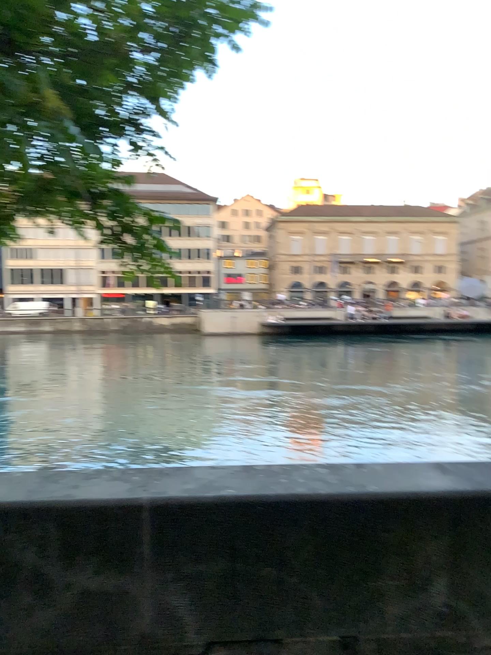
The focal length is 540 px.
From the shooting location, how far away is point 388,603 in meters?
2.26

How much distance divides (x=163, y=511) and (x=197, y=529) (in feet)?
0.51

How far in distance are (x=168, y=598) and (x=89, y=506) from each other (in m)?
0.50

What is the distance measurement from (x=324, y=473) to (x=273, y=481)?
0.73ft

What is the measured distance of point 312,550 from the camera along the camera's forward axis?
2.23 meters

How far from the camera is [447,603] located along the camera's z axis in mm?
2275

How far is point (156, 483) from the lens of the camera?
2312 millimetres

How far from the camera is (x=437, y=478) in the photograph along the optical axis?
2277 mm

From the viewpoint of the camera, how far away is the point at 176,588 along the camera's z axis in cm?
221

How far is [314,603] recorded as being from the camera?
224cm

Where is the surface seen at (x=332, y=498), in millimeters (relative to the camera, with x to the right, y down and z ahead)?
(365, 741, 2244)

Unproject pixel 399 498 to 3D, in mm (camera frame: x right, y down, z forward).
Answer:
(645, 746, 2258)

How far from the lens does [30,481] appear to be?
229 centimetres

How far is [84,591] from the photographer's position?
2.19 m

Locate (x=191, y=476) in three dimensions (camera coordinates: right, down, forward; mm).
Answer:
(-228, 673, 2338)
